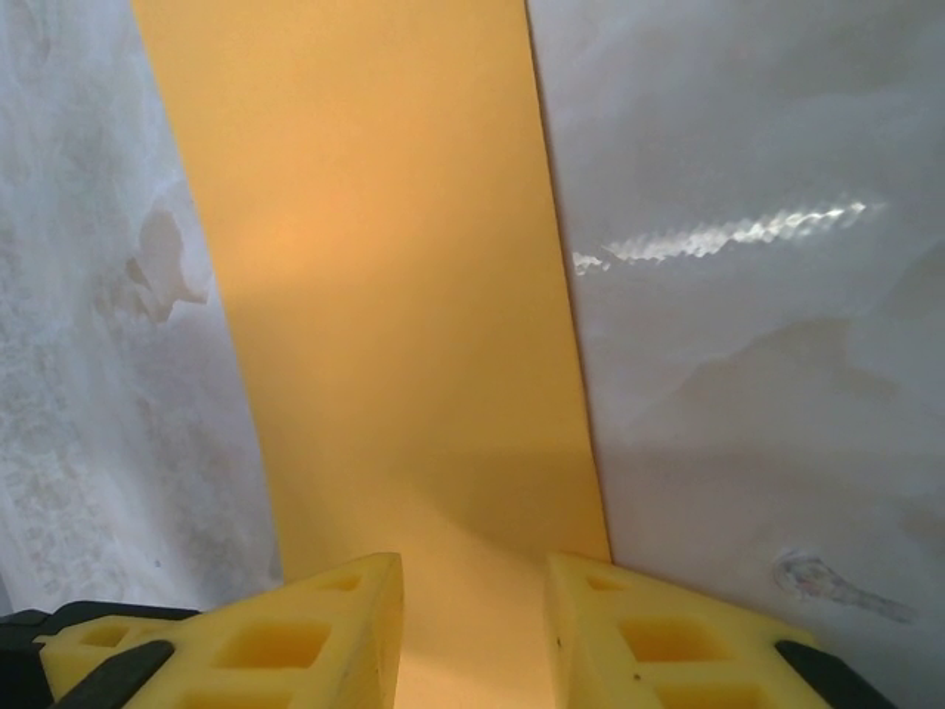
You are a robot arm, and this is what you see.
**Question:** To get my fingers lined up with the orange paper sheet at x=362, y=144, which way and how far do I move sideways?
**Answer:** left 0.018 meters

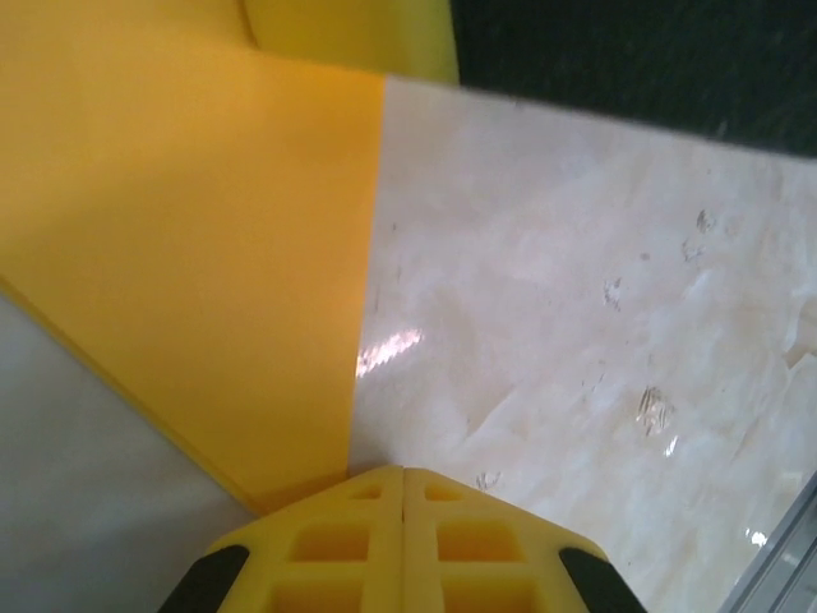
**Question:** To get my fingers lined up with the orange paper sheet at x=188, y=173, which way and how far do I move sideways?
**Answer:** left 0.030 meters

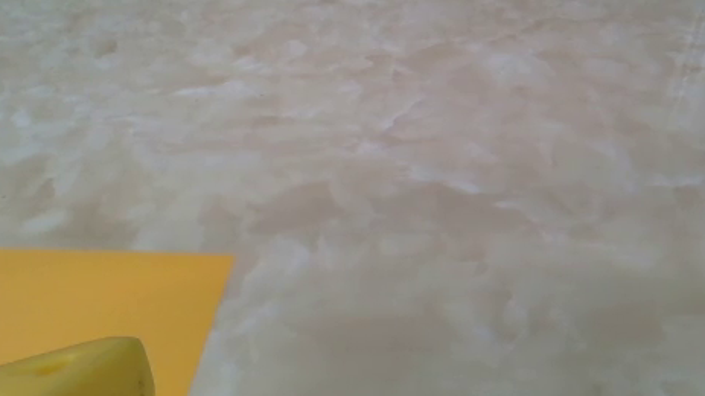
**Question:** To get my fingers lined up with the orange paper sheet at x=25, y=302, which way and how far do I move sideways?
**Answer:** left 0.149 meters

